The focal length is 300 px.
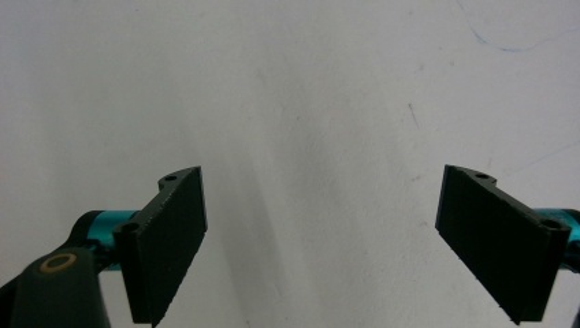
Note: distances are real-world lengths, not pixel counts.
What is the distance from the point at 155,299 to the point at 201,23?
0.152 m

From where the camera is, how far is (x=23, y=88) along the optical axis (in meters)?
0.152

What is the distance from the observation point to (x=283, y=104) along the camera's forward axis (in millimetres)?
172

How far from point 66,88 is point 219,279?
12.9 cm

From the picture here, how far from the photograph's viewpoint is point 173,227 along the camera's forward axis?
79 mm

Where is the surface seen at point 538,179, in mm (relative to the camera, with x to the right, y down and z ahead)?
(163, 11, 193)

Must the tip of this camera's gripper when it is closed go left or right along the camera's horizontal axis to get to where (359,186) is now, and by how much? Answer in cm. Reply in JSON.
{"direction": "right", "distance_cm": 3.2}

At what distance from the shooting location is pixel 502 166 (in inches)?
7.49

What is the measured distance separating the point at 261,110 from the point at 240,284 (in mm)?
96

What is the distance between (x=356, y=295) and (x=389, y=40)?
0.510ft

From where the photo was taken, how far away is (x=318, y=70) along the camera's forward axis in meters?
0.177

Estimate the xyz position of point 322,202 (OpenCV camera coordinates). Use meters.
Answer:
(0.019, 0.022, 0.169)

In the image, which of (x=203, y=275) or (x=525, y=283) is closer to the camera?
(x=525, y=283)

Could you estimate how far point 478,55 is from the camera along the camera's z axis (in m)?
0.195

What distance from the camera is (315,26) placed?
0.589 ft

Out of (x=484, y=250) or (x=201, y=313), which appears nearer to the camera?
(x=484, y=250)

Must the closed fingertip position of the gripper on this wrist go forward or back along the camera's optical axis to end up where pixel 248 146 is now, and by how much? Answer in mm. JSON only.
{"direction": "forward", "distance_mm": 54}

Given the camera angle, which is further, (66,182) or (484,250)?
(66,182)

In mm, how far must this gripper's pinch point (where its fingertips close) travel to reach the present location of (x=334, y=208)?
63

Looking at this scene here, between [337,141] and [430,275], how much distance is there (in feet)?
0.317

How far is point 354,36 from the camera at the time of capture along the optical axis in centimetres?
18.3

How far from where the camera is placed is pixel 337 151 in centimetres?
17.4

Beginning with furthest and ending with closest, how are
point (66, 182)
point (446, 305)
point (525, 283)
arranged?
point (446, 305)
point (66, 182)
point (525, 283)

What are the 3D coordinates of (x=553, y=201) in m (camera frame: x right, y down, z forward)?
(0.173, 0.025, 0.193)

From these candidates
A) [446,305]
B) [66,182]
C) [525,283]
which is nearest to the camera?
[525,283]

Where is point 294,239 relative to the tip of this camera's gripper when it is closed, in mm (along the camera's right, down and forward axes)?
(-6, 36, 52)

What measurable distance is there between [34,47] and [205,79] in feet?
0.289
